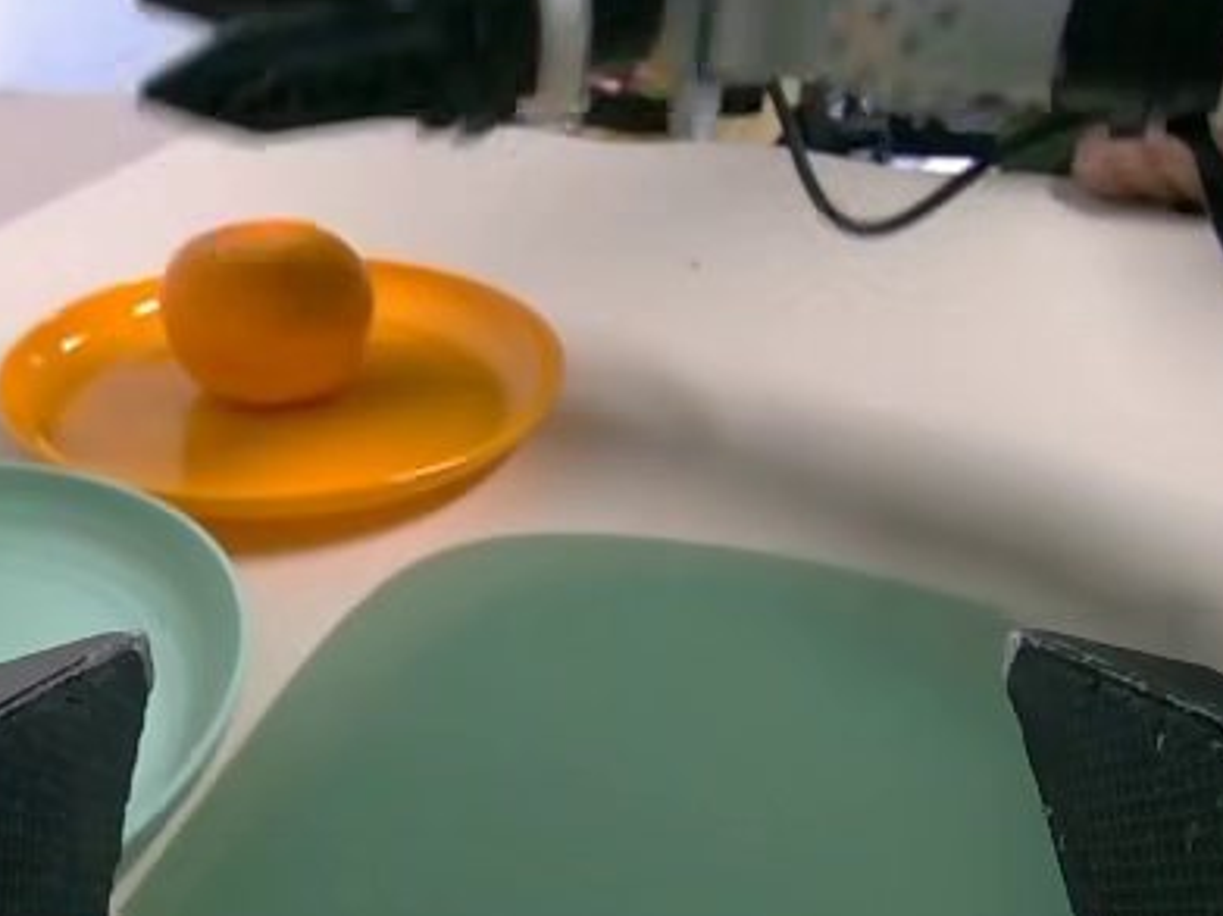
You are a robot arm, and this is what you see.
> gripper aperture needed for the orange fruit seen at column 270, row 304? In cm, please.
Around 7.2 cm
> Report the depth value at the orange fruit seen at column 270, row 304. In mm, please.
Around 407 mm
